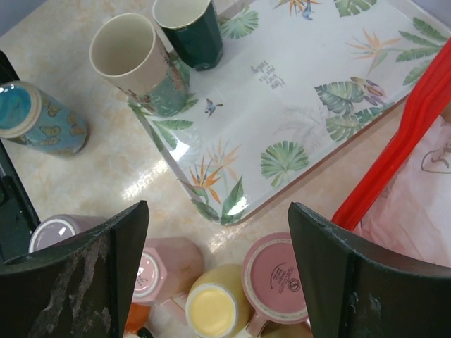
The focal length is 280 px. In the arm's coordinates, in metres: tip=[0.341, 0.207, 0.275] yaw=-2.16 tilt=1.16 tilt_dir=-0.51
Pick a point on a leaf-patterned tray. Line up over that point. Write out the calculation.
Leaf-patterned tray: pixel (309, 70)
Going straight down, the gripper lands at: (251, 235)
Offset right in the picture ≈ 0.098 m
Offset up in the picture ≈ 0.249 m
Picture right, in the arm's axes = (cos(yaw), sin(yaw)) = (cos(-2.16), sin(-2.16)) = (-0.556, -0.831)
Picture up, in the arm's axes = (-sin(yaw), cos(yaw)) = (0.831, -0.556)
Move = offset right · picture right + offset up · picture up = 0.098 · (-0.556, -0.831) + 0.249 · (0.831, -0.556) = (0.152, -0.220) m
Target = tip + move = (0.341, 0.207) + (0.152, -0.220) = (0.493, -0.013) m
Length of the move = √(0.152² + (-0.220)²) = 0.267 m
Lined up to begin with (within 0.02 m)? 0.267 ≥ 0.02, so no
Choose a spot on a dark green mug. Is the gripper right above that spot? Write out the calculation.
Dark green mug: pixel (188, 21)
Going straight down, the gripper lands at: (251, 235)
Offset right in the picture ≈ -0.070 m
Offset up in the picture ≈ 0.276 m
Picture right, in the arm's axes = (cos(yaw), sin(yaw)) = (cos(-2.16), sin(-2.16)) = (-0.556, -0.831)
Picture up, in the arm's axes = (-sin(yaw), cos(yaw)) = (0.831, -0.556)
Move = offset right · picture right + offset up · picture up = -0.070 · (-0.556, -0.831) + 0.276 · (0.831, -0.556) = (0.268, -0.095) m
Target = tip + move = (0.341, 0.207) + (0.268, -0.095) = (0.609, 0.112) m
Length of the move = √(0.268² + (-0.095)²) = 0.284 m
Lined up (within 0.02 m)? 0.284 ≥ 0.02, so no
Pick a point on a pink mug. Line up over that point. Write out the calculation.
Pink mug: pixel (271, 281)
Going straight down, the gripper lands at: (251, 235)
Offset right in the picture ≈ 0.027 m
Offset up in the picture ≈ -0.051 m
Picture right, in the arm's axes = (cos(yaw), sin(yaw)) = (cos(-2.16), sin(-2.16)) = (-0.556, -0.831)
Picture up, in the arm's axes = (-sin(yaw), cos(yaw)) = (0.831, -0.556)
Move = offset right · picture right + offset up · picture up = 0.027 · (-0.556, -0.831) + (-0.051) · (0.831, -0.556) = (-0.057, 0.006) m
Target = tip + move = (0.341, 0.207) + (-0.057, 0.006) = (0.284, 0.213) m
Length of the move = √((-0.057)² + 0.006²) = 0.057 m
Lined up to begin with (within 0.02 m)? 0.057 ≥ 0.02, so no
